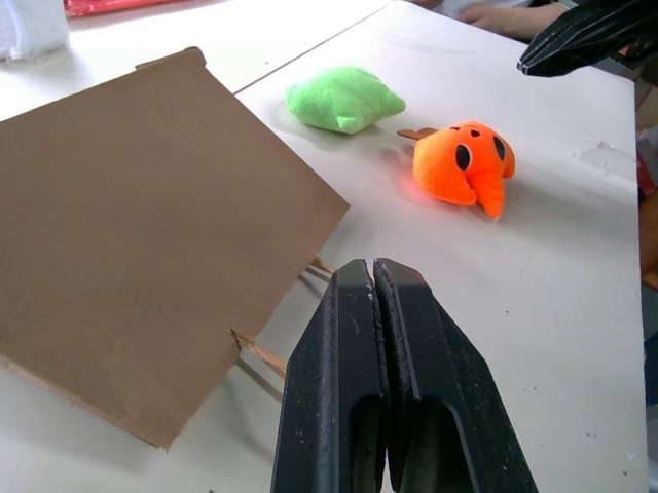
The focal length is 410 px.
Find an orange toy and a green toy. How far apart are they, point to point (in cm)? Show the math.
Orange toy: pixel (463, 161), depth ≈ 32.5 cm
Green toy: pixel (343, 100), depth ≈ 35.3 cm
Gap across the image ≈ 11.1 cm
Depth gap = 35.3 − 32.5 = 2.8 cm
Straight-line distance = √(gap across the image² + depth gap²) = √(11.1² + 2.8²) = 11.4 cm
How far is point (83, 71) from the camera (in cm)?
39.0
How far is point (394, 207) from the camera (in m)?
0.33
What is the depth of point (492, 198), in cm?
33.1
